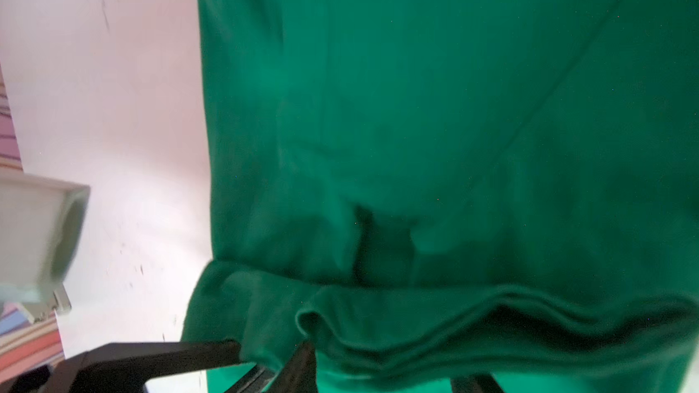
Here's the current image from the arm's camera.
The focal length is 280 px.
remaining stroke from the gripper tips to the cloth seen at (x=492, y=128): 3.1 centimetres
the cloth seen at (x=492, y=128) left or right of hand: Right
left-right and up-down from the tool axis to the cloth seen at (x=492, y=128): Right by 3.8 centimetres and up by 6.4 centimetres
